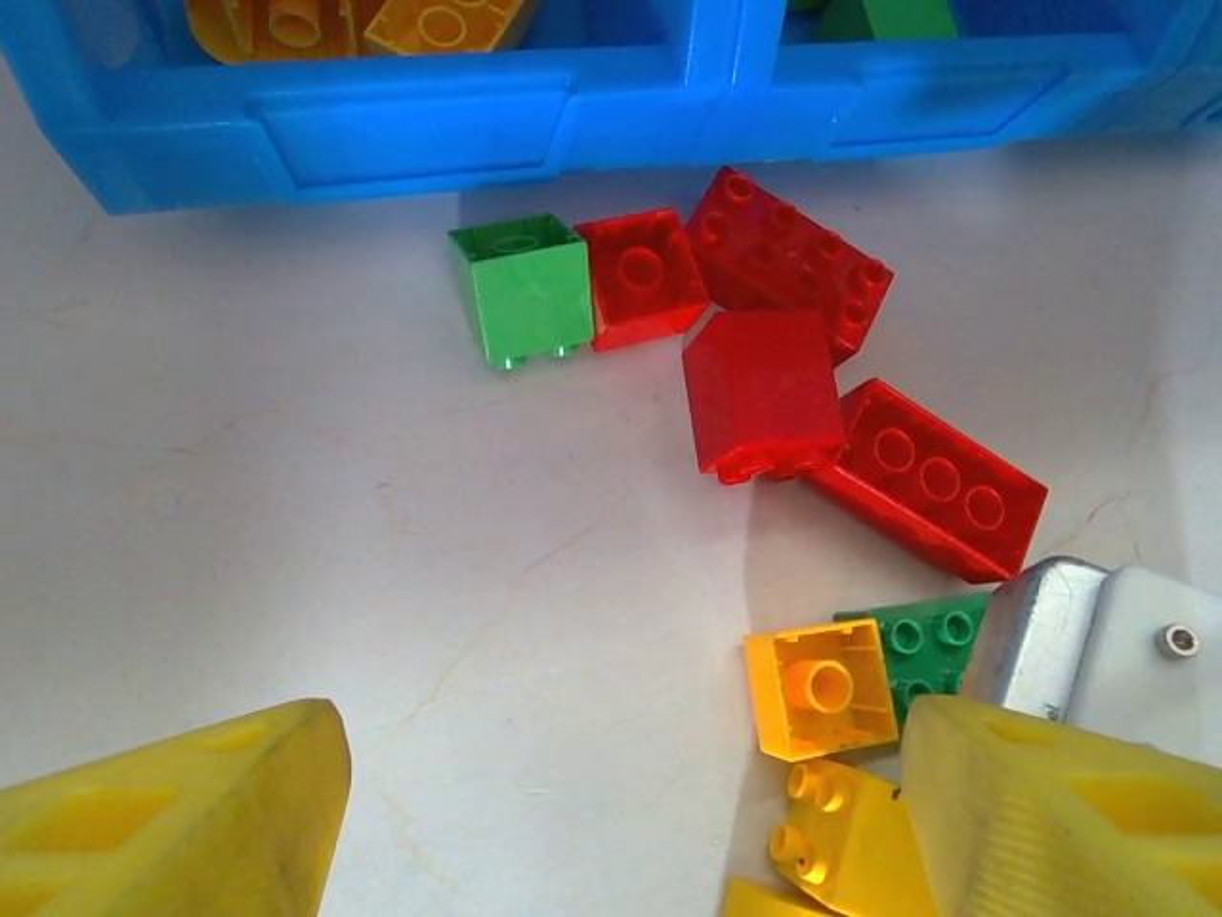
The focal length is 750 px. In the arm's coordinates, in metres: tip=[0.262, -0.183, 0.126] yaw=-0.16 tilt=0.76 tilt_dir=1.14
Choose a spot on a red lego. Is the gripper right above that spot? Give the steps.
Red lego: at (909, 476)
Spot straight below the gripper: (521, 703)
Gap right in the image ≈ 0.106 m
Gap up in the image ≈ 0.061 m
Image right, in the arm's axes = (cos(yaw), sin(yaw)) = (cos(-0.16), sin(-0.16)) = (0.987, -0.159)
Image up, in the arm's axes = (-sin(yaw), cos(yaw)) = (0.159, 0.987)
Move = gap right × image right + gap up × image up = 0.106 × (0.987, -0.159) + 0.061 × (0.159, 0.987) = (0.114, 0.043) m
Goal = tip + move = (0.262, -0.183) + (0.114, 0.043) = (0.376, -0.140) m
Length of the move = √(0.114² + 0.043²) = 0.122 m
Lined up (within 0.02 m)? 0.122 ≥ 0.02, so no
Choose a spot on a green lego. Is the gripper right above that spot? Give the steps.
Green lego: at (524, 268)
Spot straight below the gripper: (521, 703)
Gap right in the image ≈ -0.005 m
Gap up in the image ≈ 0.108 m
Image right, in the arm's axes = (cos(yaw), sin(yaw)) = (cos(-0.16), sin(-0.16)) = (0.987, -0.159)
Image up, in the arm's axes = (-sin(yaw), cos(yaw)) = (0.159, 0.987)
Move = gap right × image right + gap up × image up = -0.005 × (0.987, -0.159) + 0.108 × (0.159, 0.987) = (0.012, 0.107) m
Goal = tip + move = (0.262, -0.183) + (0.012, 0.107) = (0.274, -0.076) m
Length of the move = √(0.012² + 0.107²) = 0.108 m
Lined up (within 0.02 m)? 0.108 ≥ 0.02, so no
